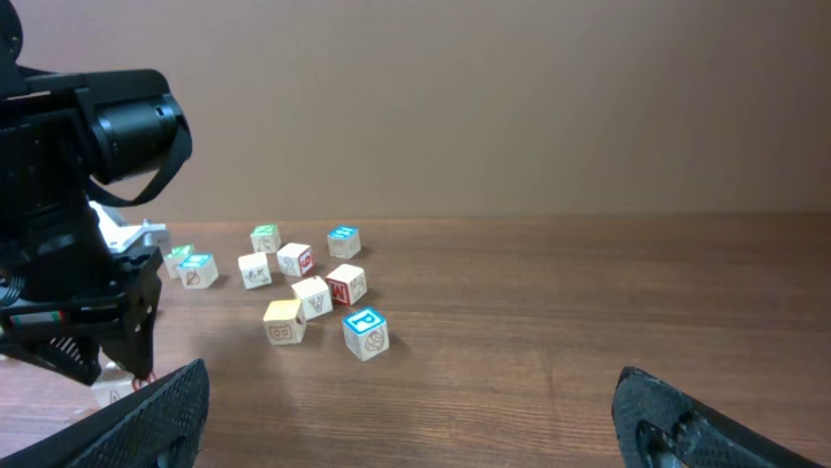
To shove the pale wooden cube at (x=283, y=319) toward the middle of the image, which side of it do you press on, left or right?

Left.

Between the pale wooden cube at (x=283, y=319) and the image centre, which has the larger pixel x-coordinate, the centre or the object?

The centre.

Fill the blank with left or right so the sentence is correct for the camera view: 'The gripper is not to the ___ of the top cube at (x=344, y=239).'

Left.

